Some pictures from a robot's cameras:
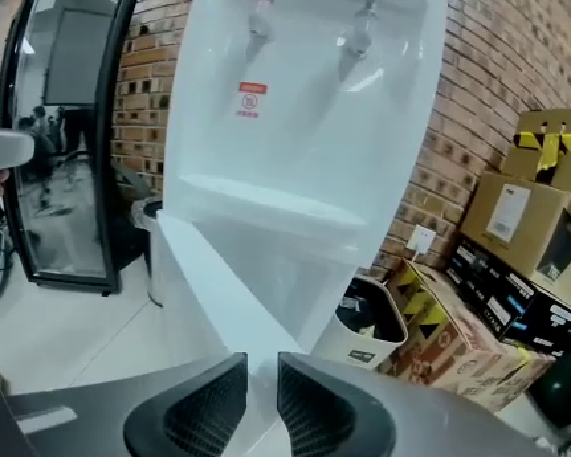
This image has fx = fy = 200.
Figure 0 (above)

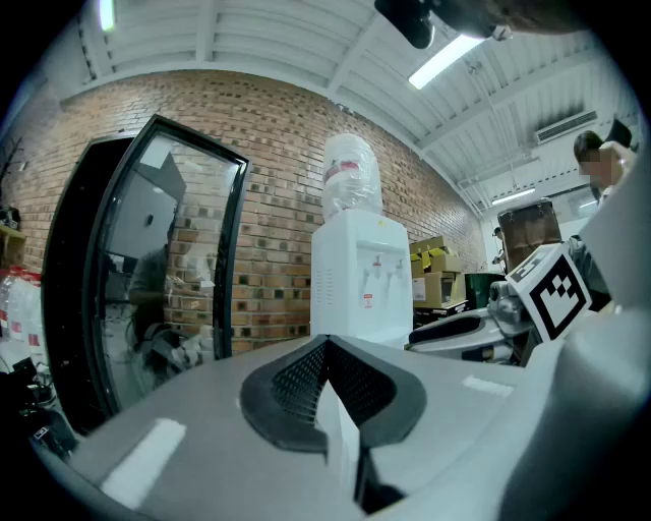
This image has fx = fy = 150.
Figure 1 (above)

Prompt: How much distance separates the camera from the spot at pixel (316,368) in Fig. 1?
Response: Measured from the camera, the spot at pixel (316,368) in Fig. 1 is 3.5 inches away.

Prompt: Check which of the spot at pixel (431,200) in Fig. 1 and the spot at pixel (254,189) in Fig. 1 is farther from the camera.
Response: Ranking the spot at pixel (431,200) in Fig. 1 and the spot at pixel (254,189) in Fig. 1 by depth, the farther comes out as the spot at pixel (431,200) in Fig. 1.

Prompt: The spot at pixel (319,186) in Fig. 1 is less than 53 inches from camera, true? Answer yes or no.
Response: yes

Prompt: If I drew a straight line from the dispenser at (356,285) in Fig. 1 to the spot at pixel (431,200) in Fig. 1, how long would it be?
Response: Measured point to point, the dispenser at (356,285) in Fig. 1 and the spot at pixel (431,200) in Fig. 1 are 80.4 inches apart.

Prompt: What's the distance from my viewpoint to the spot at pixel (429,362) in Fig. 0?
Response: Relative to the camera, the spot at pixel (429,362) in Fig. 0 sits at a depth of 14.2 inches.

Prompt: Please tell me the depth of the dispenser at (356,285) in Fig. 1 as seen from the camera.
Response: The dispenser at (356,285) in Fig. 1 has a depth from the camera of 16.2 inches.

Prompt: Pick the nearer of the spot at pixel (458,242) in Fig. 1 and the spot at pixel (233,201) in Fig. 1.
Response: Between the spot at pixel (458,242) in Fig. 1 and the spot at pixel (233,201) in Fig. 1, the one that comes first in depth is the spot at pixel (233,201) in Fig. 1.

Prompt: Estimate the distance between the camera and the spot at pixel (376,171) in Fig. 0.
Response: Relative to the camera, the spot at pixel (376,171) in Fig. 0 sits at a depth of 8.9 inches.

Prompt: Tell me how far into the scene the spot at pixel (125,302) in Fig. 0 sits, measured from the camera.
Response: The camera sees the spot at pixel (125,302) in Fig. 0 at a depth of 19.0 inches.

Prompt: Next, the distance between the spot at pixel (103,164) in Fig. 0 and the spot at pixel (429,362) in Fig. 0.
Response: Between the spot at pixel (103,164) in Fig. 0 and the spot at pixel (429,362) in Fig. 0, the distance is 36.1 inches.

